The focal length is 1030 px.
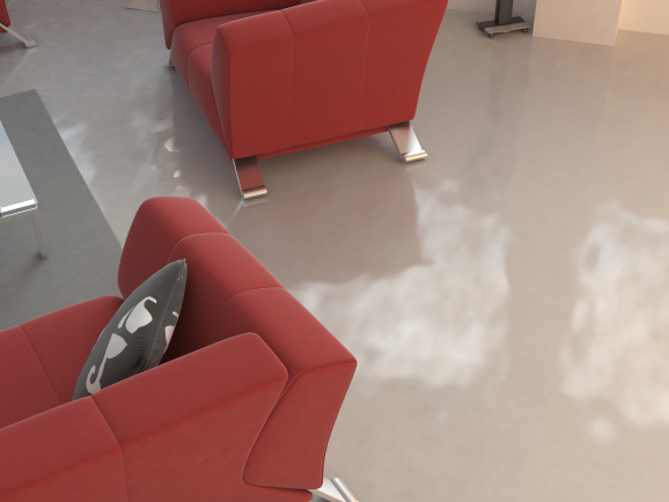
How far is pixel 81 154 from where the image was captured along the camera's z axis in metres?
4.41

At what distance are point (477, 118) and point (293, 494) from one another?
2380 mm

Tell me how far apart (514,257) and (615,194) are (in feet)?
1.99

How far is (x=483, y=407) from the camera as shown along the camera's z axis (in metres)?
3.24

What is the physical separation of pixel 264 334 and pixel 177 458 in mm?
358

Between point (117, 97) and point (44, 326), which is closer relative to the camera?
point (44, 326)

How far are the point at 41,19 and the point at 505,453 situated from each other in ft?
12.2

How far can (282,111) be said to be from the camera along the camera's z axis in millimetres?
4082

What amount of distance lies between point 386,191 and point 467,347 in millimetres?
944

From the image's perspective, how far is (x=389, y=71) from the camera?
13.6ft

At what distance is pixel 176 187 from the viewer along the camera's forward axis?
4.21 m

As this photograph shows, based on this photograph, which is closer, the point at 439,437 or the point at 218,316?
the point at 218,316

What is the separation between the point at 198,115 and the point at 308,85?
82 centimetres

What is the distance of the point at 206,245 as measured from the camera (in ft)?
9.03

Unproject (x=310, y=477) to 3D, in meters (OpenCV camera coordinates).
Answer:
(-0.06, 0.60, 2.72)

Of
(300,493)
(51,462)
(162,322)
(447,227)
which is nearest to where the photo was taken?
(51,462)

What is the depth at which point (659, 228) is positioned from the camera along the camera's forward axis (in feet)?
13.1

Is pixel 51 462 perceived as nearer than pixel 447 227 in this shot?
Yes

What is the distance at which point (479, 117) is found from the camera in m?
4.64

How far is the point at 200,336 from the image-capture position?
265 cm

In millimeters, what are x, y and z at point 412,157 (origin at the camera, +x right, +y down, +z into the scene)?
(326, -392, 4329)

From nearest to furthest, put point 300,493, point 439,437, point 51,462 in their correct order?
point 51,462, point 300,493, point 439,437

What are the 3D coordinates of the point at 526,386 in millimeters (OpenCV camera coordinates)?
(605, 431, 3314)
